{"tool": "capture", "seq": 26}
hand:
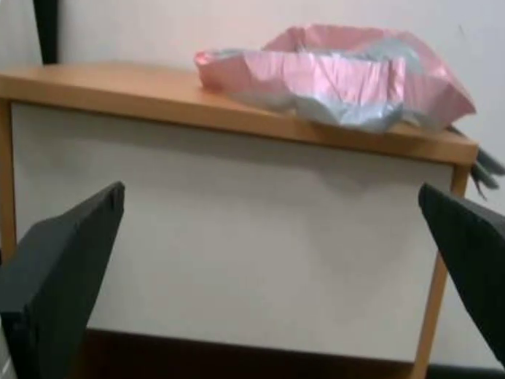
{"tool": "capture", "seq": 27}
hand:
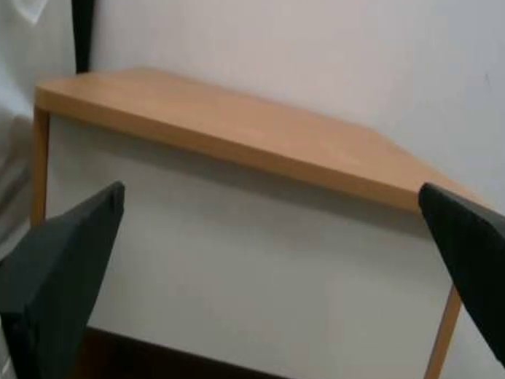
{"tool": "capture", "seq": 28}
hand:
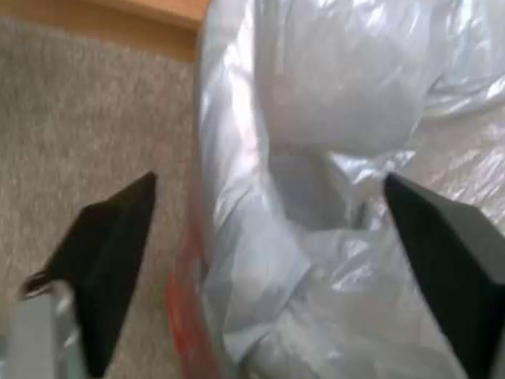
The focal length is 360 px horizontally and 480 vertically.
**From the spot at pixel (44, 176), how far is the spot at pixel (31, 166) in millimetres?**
15 mm.

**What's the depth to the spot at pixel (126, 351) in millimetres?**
317 mm.

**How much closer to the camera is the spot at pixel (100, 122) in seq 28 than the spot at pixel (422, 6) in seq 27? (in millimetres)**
194 mm.

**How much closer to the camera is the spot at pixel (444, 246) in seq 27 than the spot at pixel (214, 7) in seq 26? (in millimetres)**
453 mm.

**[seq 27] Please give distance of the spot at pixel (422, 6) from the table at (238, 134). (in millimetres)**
437 mm.

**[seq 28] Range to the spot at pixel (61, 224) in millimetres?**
332 mm.

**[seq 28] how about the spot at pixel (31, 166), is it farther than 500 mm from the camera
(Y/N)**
N.

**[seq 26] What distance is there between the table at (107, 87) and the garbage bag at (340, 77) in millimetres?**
171 mm.

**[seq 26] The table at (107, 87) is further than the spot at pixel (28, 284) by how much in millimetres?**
190 mm.

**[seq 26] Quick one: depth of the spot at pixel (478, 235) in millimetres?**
93 mm.

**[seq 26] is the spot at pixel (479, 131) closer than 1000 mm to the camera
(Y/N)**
Y.

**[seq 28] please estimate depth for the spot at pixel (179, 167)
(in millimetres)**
390 mm.

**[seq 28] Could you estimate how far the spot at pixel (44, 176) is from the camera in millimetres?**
342 mm.

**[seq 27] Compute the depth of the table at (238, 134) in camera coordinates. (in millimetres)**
291 mm.

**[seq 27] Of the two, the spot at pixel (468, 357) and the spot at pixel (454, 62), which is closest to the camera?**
The spot at pixel (454, 62).

